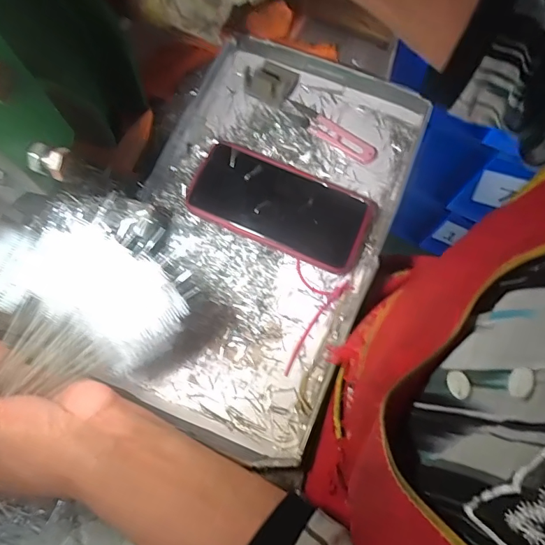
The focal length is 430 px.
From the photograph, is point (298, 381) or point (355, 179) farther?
point (355, 179)

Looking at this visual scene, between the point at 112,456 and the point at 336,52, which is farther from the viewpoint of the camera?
the point at 336,52

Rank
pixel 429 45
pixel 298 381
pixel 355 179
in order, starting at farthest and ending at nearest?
1. pixel 355 179
2. pixel 298 381
3. pixel 429 45

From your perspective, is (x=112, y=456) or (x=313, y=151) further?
(x=313, y=151)

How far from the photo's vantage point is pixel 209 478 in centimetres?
24.3

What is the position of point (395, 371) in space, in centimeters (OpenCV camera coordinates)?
(7.7, 6.2, 27.1)

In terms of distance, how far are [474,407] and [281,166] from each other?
272 mm

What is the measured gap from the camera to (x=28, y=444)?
0.219 m

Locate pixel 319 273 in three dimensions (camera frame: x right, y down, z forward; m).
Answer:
(0.043, 0.001, 0.391)

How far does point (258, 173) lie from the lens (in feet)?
1.281

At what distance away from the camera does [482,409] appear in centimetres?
19.3

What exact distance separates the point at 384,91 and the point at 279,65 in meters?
0.110

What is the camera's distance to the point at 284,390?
360 millimetres

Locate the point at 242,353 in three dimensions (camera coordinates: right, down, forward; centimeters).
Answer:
(-2.6, 6.9, 36.6)

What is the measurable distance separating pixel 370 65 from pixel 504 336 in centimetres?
37.7

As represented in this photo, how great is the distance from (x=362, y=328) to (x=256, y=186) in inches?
6.25

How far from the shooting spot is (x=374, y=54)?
1.505ft

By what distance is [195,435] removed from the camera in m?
0.328

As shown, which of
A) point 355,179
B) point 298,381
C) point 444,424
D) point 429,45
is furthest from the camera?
point 355,179

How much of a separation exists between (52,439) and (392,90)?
401mm

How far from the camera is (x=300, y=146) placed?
0.422 m

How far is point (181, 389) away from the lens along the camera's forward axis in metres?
0.356

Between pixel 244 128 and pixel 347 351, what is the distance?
0.794ft
